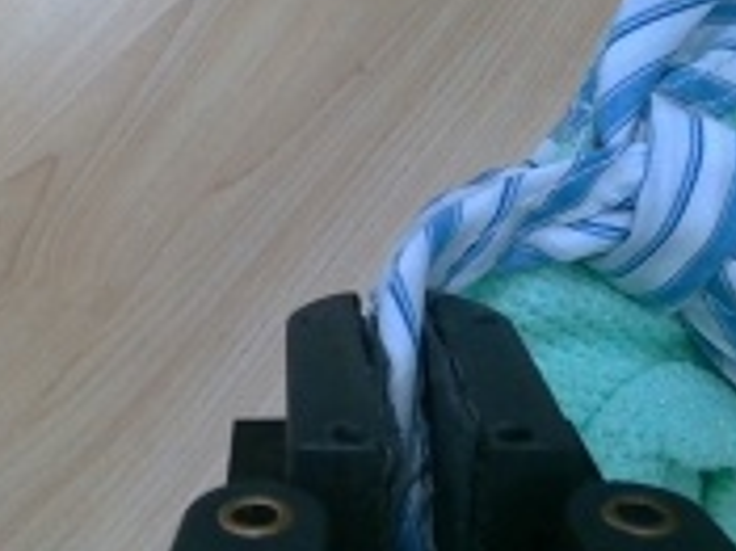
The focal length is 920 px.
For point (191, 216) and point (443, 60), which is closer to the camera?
point (191, 216)

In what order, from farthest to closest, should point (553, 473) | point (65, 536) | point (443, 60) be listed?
point (443, 60), point (65, 536), point (553, 473)

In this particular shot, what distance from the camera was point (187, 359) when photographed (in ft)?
0.78

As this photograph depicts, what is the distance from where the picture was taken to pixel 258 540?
67mm

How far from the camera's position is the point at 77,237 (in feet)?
0.84

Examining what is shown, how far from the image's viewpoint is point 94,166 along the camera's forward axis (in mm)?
266

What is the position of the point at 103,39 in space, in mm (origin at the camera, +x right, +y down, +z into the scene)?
(-84, -74, 286)

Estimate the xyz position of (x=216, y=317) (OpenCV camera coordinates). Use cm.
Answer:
(-4.1, 1.1, 24.3)

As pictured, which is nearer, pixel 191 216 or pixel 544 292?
pixel 544 292

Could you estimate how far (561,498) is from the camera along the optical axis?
7.4 centimetres

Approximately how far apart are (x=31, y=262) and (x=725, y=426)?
201 mm

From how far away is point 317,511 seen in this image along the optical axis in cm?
7.0

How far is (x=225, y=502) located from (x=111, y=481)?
0.542 feet

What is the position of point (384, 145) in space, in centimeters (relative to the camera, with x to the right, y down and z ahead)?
(0.4, -3.7, 26.6)

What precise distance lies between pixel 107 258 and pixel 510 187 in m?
0.18

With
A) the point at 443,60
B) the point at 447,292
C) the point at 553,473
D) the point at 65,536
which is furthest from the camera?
the point at 443,60

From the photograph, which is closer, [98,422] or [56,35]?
[98,422]

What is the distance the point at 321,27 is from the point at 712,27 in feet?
0.62

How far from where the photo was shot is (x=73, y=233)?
0.26 metres

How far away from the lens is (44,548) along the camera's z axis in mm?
217

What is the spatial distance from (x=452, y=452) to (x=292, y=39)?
0.22 m

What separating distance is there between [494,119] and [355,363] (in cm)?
19.1

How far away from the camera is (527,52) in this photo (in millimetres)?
279
